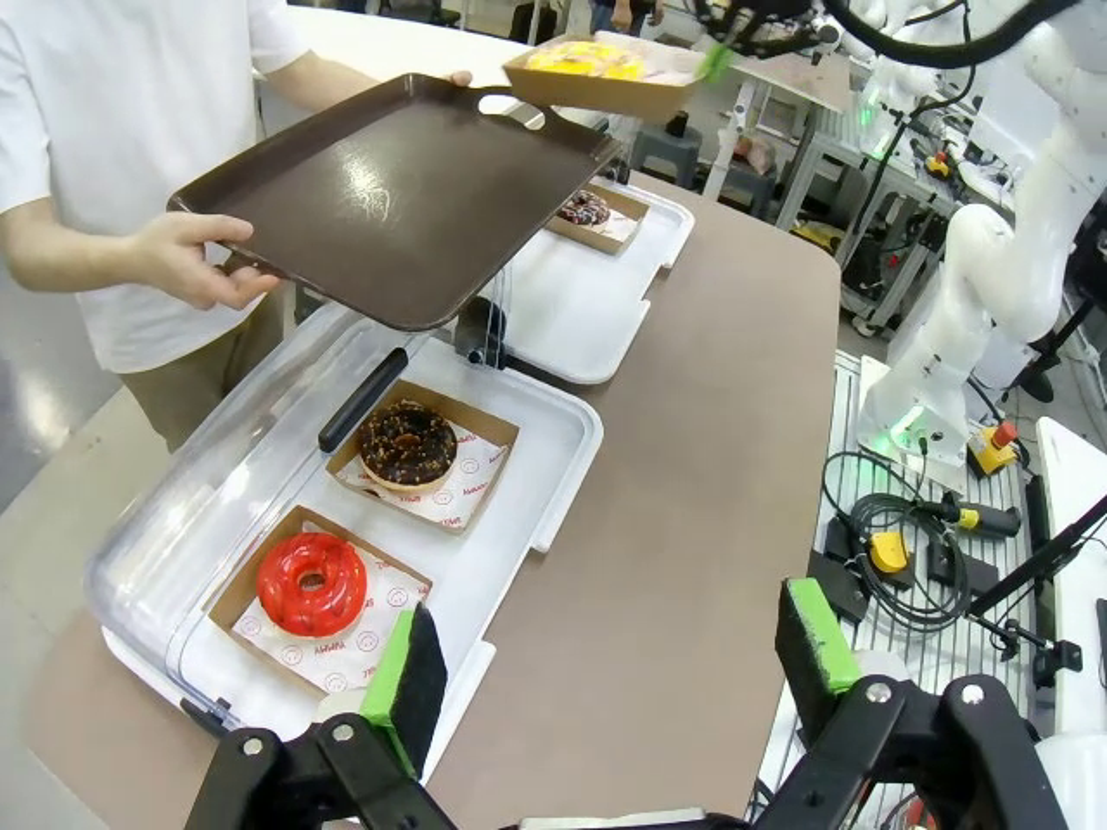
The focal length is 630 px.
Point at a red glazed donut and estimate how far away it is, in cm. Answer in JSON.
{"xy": [313, 583], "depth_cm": 48.5}
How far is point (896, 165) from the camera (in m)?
1.927
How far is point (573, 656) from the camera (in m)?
0.511
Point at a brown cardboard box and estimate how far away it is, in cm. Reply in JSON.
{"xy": [632, 208], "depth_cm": 93.8}
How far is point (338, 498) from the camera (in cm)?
55.5
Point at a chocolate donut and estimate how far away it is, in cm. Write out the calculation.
Position in the image: (409, 445)
Endpoints: (360, 445), (455, 445)
Size in the image = 455 - 360 = 95 px
Actual size ≈ 8.9 cm
Depth = focal length × actual size / size in the image = 630 × 8.9 / 95 = 59.0 cm
